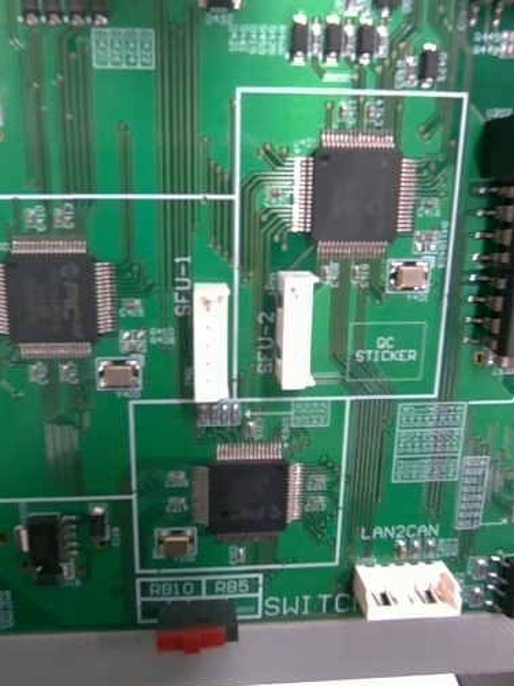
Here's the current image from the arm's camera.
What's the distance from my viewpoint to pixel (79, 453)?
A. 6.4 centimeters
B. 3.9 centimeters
A
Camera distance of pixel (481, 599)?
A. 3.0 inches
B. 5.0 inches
A
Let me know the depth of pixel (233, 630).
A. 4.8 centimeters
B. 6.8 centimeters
B
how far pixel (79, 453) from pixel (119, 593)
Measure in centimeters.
2.1 centimeters.
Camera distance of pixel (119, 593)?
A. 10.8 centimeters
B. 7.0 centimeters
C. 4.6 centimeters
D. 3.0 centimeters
B
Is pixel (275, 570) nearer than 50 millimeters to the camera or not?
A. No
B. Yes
A
